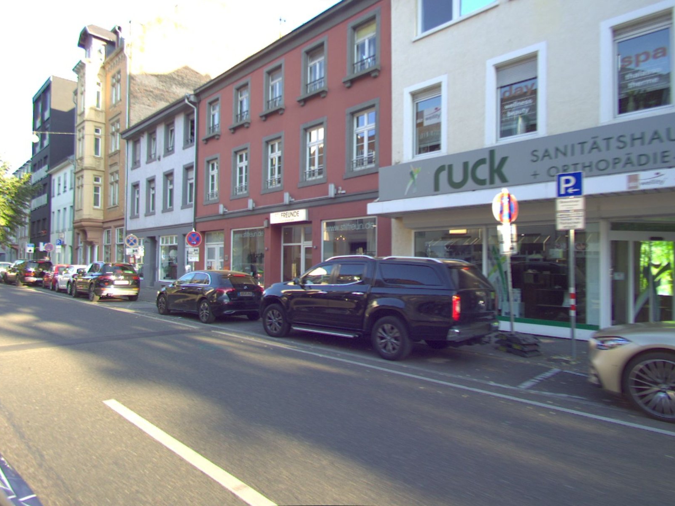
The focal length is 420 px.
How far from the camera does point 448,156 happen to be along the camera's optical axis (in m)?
9.81

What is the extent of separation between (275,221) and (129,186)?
15785 mm

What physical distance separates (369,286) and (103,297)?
1434cm

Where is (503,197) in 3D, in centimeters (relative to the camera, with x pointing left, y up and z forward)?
(-315, 102, 809)

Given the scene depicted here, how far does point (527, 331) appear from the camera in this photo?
31.6 ft

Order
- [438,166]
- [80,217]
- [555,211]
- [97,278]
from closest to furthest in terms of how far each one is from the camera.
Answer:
[555,211], [438,166], [97,278], [80,217]

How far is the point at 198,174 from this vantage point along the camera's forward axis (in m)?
20.6

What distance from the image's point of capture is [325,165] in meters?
14.3

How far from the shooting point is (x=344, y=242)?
20.1 m

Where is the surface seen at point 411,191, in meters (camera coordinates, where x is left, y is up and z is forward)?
(-1.83, 1.48, 10.48)

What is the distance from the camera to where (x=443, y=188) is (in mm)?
9838

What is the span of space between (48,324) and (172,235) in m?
12.5

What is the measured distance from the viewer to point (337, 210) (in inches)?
547

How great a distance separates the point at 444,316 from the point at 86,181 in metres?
30.8

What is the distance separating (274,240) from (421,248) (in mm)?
6646

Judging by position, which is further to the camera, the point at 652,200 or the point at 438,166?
the point at 438,166

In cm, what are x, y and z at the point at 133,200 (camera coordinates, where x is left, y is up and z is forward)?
(1302, 326, 2661)

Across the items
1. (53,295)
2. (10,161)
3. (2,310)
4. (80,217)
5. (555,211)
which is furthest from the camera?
(10,161)

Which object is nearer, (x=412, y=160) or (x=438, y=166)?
(x=438, y=166)

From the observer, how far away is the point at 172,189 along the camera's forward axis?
2247cm

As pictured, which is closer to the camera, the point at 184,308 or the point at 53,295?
the point at 184,308

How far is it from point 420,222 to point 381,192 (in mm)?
1940

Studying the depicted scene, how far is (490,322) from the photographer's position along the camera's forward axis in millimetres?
7266
